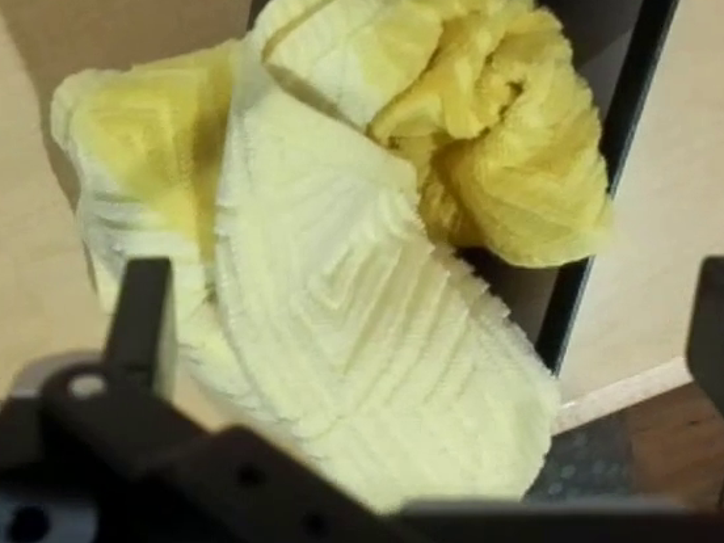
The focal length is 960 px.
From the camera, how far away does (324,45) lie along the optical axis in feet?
0.904

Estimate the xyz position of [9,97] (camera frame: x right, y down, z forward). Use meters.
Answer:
(-0.147, -0.072, 0.385)

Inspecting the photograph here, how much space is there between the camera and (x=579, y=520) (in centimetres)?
10.0

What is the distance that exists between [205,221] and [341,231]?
0.049 meters

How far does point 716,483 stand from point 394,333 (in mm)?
1453

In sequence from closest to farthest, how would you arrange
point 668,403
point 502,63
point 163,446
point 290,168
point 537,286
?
point 163,446
point 290,168
point 502,63
point 537,286
point 668,403

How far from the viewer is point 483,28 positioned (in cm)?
30.4

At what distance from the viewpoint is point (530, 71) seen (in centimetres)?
30.9

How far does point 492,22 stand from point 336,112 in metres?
0.062

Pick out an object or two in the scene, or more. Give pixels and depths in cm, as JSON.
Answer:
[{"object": "towel", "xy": [384, 278], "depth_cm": 32.7}]

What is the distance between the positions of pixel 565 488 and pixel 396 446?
26.13 inches

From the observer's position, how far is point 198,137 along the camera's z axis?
0.917 ft

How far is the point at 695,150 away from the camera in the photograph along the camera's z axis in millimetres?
453

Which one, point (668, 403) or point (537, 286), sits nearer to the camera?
point (537, 286)

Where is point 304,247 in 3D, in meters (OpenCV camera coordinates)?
(-0.018, -0.008, 0.293)

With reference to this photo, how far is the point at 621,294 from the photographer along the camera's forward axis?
48.0 centimetres

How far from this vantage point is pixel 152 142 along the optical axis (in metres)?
0.280

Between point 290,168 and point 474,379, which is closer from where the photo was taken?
point 290,168
